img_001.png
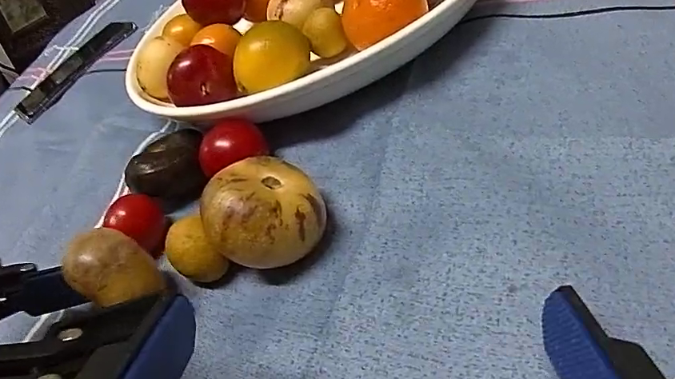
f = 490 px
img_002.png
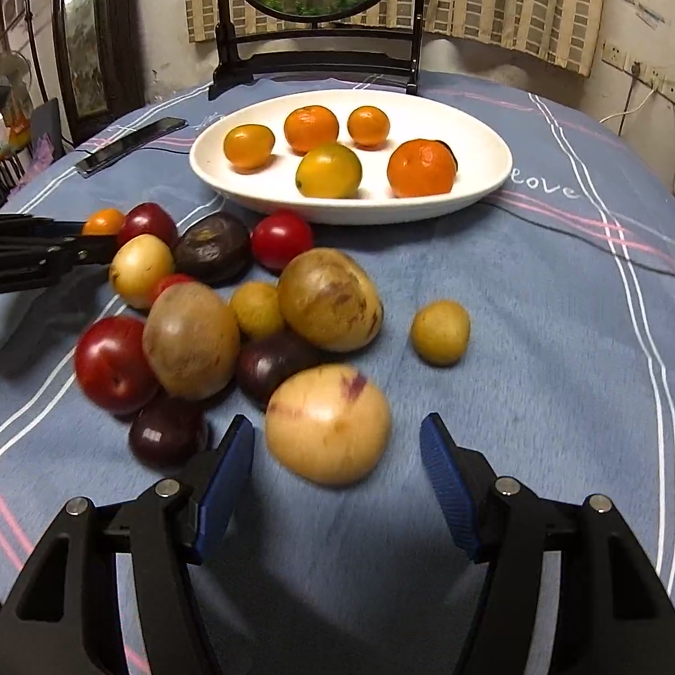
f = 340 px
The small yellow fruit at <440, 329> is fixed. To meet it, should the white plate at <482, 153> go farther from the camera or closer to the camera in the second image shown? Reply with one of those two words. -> closer
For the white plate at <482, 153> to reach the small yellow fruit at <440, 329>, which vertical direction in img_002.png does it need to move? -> down
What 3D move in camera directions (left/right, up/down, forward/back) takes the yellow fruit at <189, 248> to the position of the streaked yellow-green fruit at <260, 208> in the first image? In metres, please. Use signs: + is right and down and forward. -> [0.032, -0.017, -0.016]
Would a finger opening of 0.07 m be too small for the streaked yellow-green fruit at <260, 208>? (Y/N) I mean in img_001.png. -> N.
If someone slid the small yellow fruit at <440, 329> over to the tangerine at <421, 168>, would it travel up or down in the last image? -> up
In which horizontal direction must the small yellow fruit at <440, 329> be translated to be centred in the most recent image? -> left
